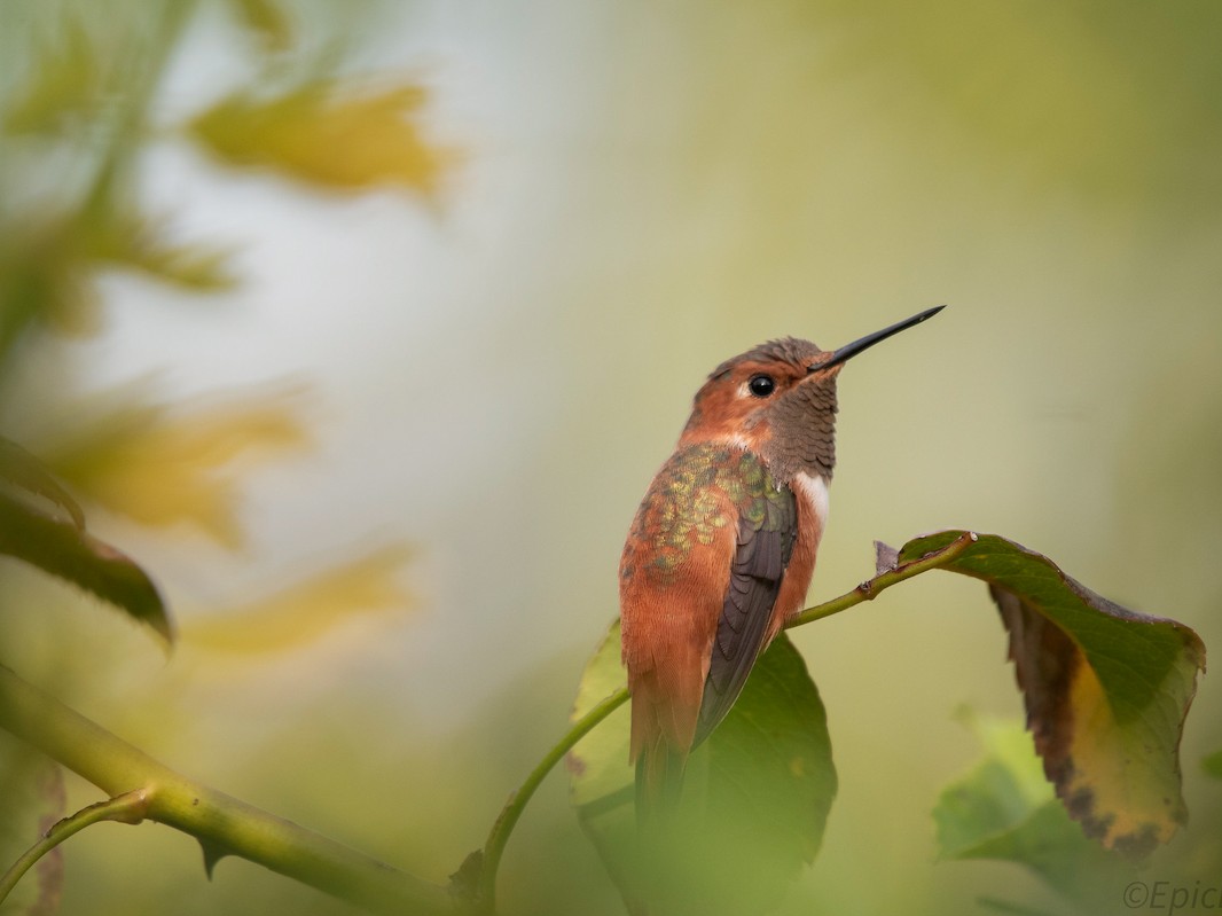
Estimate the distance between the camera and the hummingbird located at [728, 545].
25.5 centimetres
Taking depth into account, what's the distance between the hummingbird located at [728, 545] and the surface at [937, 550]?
6.7 centimetres
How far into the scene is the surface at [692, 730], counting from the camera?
21.6 centimetres
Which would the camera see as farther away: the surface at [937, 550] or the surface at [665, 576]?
the surface at [665, 576]
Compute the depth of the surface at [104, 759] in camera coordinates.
17.2 centimetres
